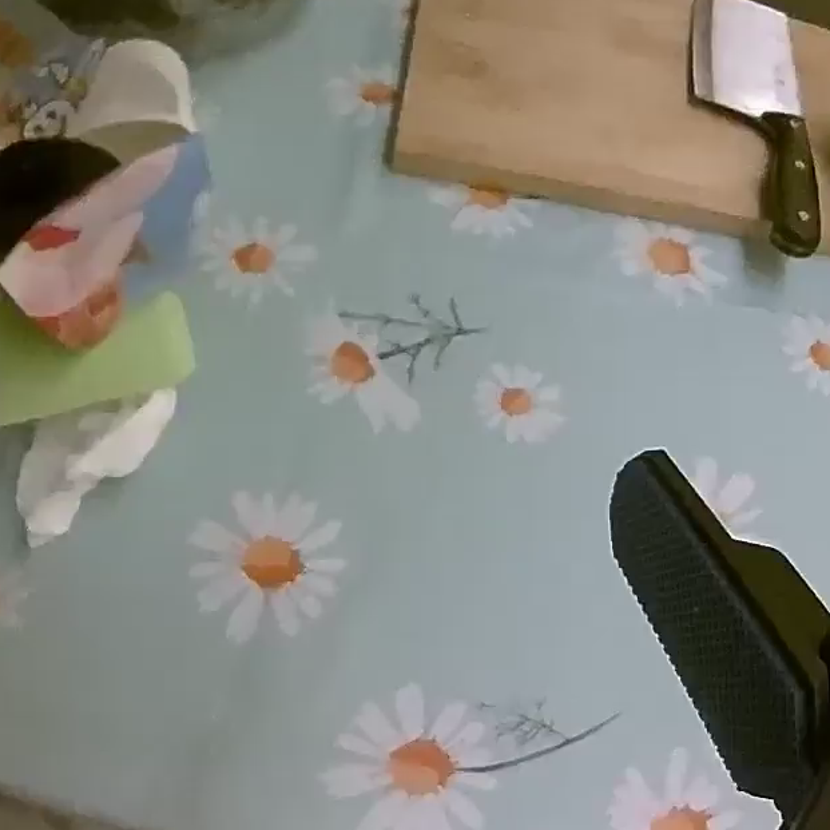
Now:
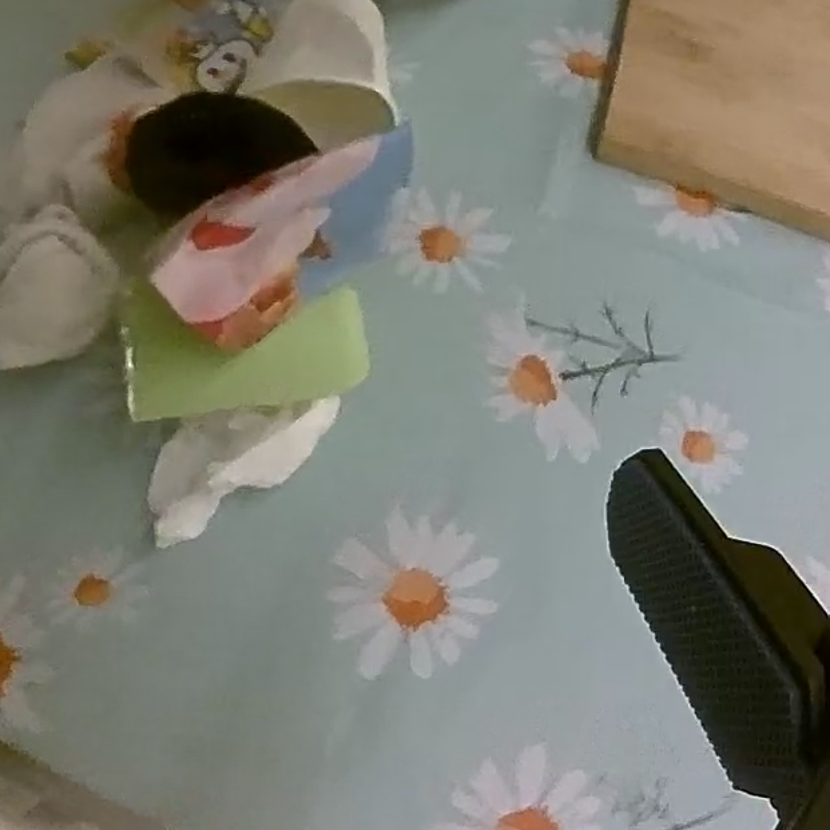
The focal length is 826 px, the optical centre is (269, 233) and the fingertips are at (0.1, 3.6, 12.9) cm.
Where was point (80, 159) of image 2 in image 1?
out of view
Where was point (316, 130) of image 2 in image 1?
[131, 167]
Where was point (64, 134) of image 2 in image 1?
out of view
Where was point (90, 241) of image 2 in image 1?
out of view
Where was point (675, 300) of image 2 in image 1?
[478, 281]
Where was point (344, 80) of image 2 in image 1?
[152, 118]
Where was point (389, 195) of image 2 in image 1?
[192, 201]
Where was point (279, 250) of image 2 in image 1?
[104, 254]
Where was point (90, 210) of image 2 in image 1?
out of view
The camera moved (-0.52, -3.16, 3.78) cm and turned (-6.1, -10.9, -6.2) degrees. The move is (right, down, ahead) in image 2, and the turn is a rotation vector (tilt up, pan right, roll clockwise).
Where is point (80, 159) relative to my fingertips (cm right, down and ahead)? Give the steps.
Match in image 1: out of view, so can't triangulate
Depth by eye ≈ 35.2 cm
Right of the camera ≈ -8.2 cm
Down from the camera ≈ -3.2 cm
From the fingertips = (right, down, depth) − fingertips = (-8.2, -3.2, 35.2) − (0.1, 3.6, 12.9) = (-8.3, -6.8, 22.3) cm
Would the fingertips close on that exact spot? no
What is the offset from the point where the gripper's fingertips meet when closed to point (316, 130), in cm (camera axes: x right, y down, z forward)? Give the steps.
Match in image 1: (131, 167)
Lens distortion: small
Without the rotation = (131, 167) rotated by (6.1, 10.9, 6.2) degrees = (301, 73)
Parallax in y = 73 − 130 = -57 px
Pixels from centre = 73 − 233 = -160 px
Depth = (focal length × move down − pixels from centre × move ahead) / parallax = (826 × (-3.16) − (-160) × 3.78) / (-57) = (-2610.16 − (-604.8)) / (-57) = -2005.36 / (-57) = 35.2 cm
Right of the camera = (x − centre x) × depth / focal length = (316 − 269) × 35.2 / 826 = 2.0 cm
Down from the camera = (y − centre y) × depth / focal length = (130 − 233) × 35.2 / 826 = -4.4 cm
From the fingertips = (right, down, depth) − fingertips = (2.0, -4.4, 35.2) − (0.1, 3.6, 12.9) = (1.9, -8.0, 22.3) cm
Would the fingertips close on that exact spot? no
